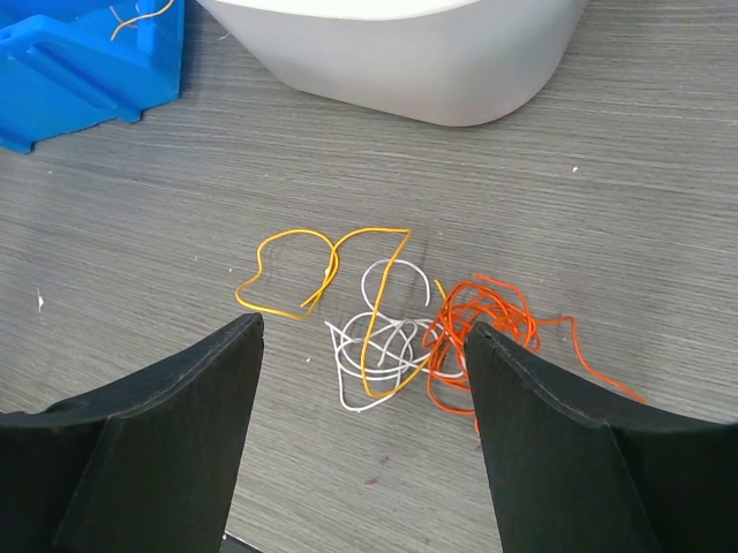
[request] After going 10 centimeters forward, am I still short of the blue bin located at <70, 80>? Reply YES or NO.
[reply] YES
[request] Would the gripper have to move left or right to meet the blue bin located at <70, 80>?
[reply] left
